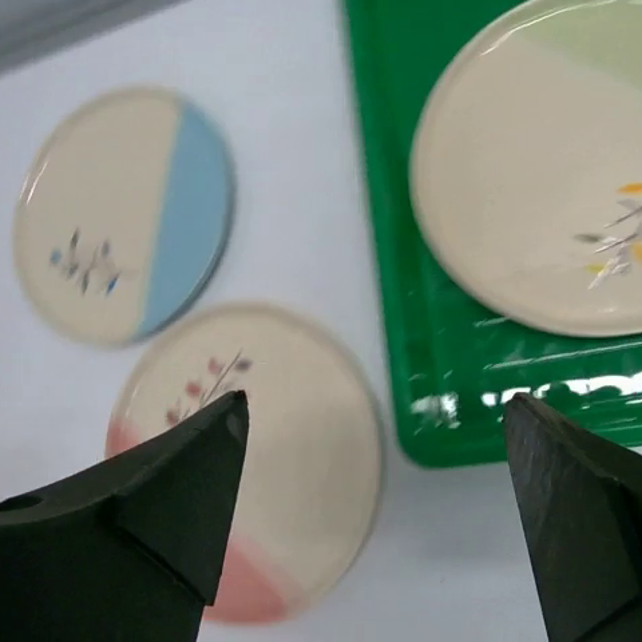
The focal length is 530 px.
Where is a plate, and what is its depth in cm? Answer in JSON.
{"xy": [309, 488], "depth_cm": 33.5}
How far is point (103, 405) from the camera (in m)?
0.394
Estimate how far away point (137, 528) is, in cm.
8.1
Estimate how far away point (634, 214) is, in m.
0.273
